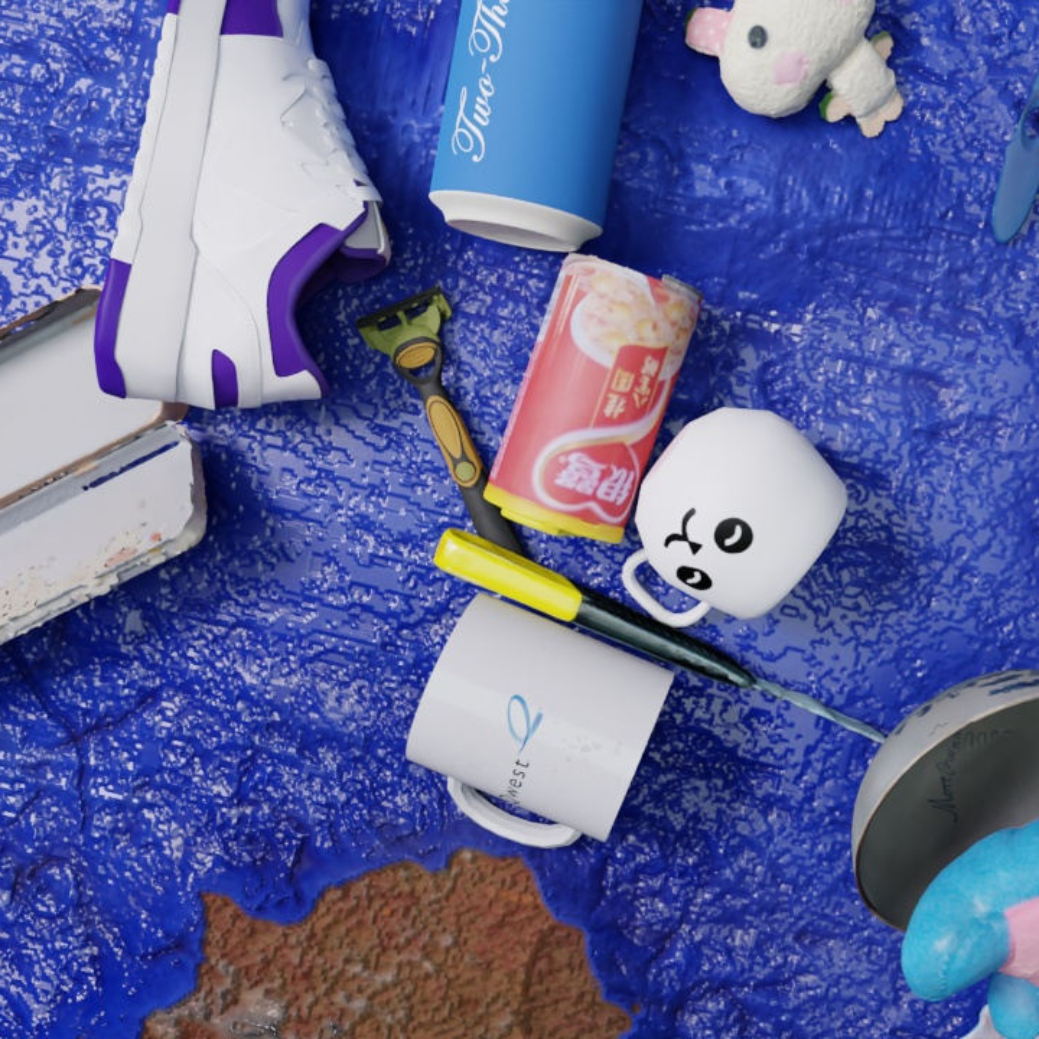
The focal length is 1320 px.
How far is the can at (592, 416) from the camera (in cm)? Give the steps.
Edges: (636, 272), (547, 533)
Real size across the line of sight ≈ 12.7 cm
Size in pixels = √((636 - 547)² + (533 - 272)²) = 276 px
Depth = focal length × real size / size in pixels = 1320 × 12.7 / 276 = 60.7 cm
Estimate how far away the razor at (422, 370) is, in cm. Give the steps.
Edges: (396, 302), (522, 554)
Real size across the line of sight ≈ 13.5 cm
Size in pixels = √((522 - 396)² + (554 - 302)²) = 282 px
Depth = focal length × real size / size in pixels = 1320 × 13.5 / 282 = 63.2 cm
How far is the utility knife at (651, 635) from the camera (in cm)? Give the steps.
Edges: (438, 544), (882, 740)
Real size across the line of sight ≈ 22.9 cm
Size in pixels = √((882 - 438)² + (740 - 544)²) = 485 px
Depth = focal length × real size / size in pixels = 1320 × 22.9 / 485 = 62.3 cm
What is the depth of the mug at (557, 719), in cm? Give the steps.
Edges: (425, 685), (634, 773)
Real size across the line of sight ≈ 10.6 cm
Size in pixels = √((634 - 425)² + (773 - 685)²) = 227 px
Depth = focal length × real size / size in pixels = 1320 × 10.6 / 227 = 61.6 cm
